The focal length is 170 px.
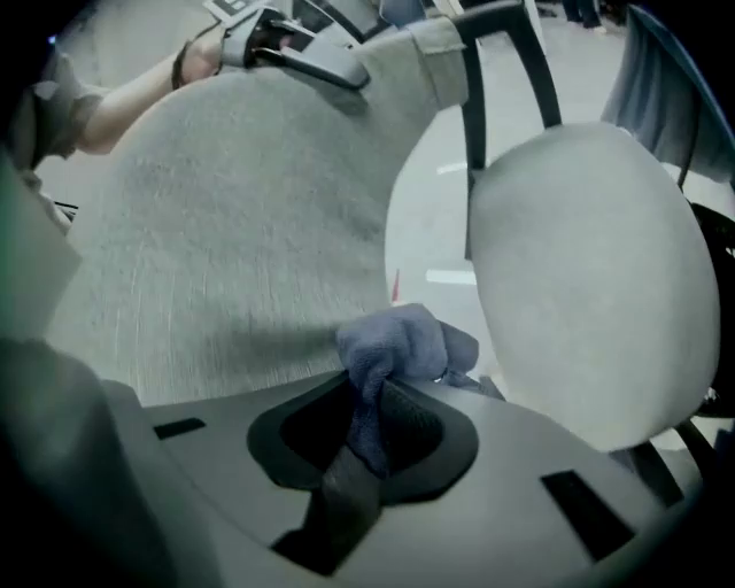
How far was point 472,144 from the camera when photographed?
21.7 centimetres

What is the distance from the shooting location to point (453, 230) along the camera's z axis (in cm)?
67.6

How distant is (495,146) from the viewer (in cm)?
57.2

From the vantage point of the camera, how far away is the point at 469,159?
247 mm

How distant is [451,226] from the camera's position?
0.682 m
